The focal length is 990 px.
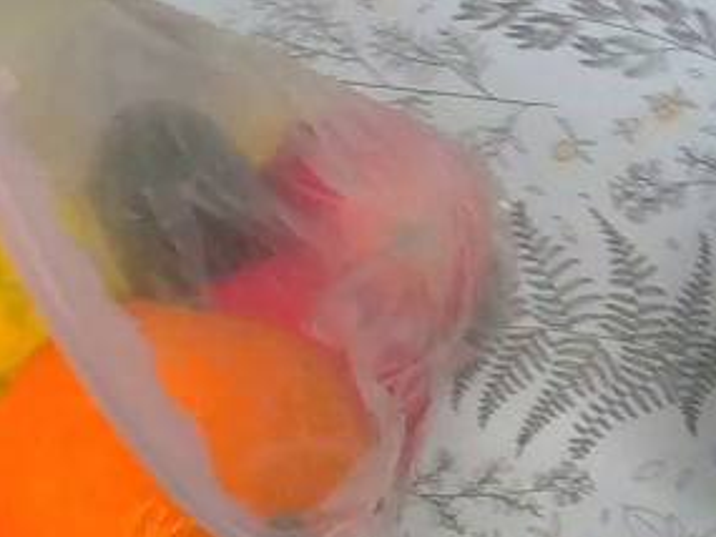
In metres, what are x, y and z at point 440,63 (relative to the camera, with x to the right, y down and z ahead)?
(0.034, -0.083, 0.425)

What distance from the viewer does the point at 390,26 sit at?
432 millimetres

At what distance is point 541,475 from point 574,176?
120 mm

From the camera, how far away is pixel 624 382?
15.35 inches

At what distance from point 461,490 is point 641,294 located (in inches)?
4.14

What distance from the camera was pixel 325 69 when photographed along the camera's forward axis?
1.426 ft

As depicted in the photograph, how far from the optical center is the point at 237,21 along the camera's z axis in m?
0.446

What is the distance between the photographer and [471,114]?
0.419 metres

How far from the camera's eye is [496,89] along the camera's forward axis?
41.8 cm

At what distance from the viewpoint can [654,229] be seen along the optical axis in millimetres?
397

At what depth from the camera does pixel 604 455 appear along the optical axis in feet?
1.269

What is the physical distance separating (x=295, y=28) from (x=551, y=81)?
0.366 ft

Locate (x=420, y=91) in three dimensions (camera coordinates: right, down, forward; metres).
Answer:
(0.026, -0.072, 0.425)

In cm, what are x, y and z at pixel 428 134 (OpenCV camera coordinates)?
(2.8, -5.3, 41.4)

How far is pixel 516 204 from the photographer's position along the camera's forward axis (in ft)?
1.343

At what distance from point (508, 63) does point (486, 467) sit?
0.540ft

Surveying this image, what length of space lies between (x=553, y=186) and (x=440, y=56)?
0.073 meters

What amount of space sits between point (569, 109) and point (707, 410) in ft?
0.431
